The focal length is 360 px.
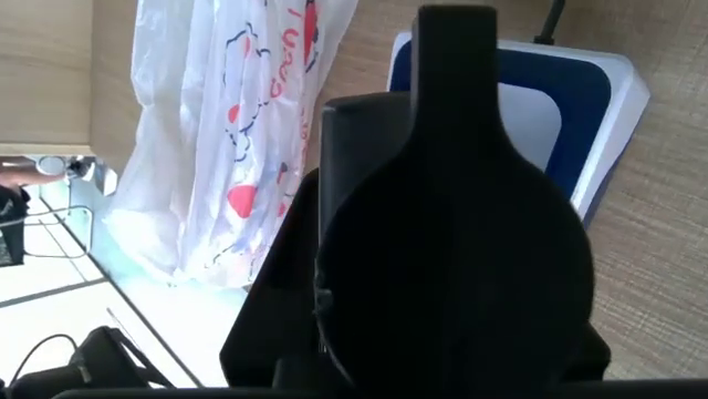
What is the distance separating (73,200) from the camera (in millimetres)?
2573

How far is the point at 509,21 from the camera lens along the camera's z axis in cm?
18.0

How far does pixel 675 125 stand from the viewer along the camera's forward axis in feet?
0.48

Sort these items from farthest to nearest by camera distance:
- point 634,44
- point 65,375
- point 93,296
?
point 93,296, point 65,375, point 634,44

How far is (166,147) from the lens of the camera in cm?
33.0

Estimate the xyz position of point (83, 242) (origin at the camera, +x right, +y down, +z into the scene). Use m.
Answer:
(-1.887, 0.317, 2.507)

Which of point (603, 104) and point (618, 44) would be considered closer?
point (603, 104)

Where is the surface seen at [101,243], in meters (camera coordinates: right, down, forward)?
(-1.659, 0.305, 2.360)

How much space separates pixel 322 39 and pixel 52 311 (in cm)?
262.1

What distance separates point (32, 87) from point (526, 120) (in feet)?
2.12

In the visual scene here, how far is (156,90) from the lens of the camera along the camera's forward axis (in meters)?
0.32

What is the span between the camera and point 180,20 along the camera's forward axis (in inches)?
11.61

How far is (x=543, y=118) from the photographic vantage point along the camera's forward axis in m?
0.12

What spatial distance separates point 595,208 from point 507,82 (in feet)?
0.27

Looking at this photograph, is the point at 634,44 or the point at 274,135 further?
the point at 274,135

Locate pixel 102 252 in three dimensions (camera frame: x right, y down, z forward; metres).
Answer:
(-1.647, 0.362, 2.353)

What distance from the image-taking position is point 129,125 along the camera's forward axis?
45.7 centimetres

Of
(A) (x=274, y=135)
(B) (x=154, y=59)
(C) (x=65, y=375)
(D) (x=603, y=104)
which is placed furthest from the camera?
(C) (x=65, y=375)

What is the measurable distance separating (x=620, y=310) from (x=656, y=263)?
1.02 inches

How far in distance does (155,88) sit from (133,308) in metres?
2.29

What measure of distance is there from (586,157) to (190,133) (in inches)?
12.11

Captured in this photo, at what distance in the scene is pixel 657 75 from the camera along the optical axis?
0.15 m

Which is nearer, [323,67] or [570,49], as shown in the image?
[570,49]
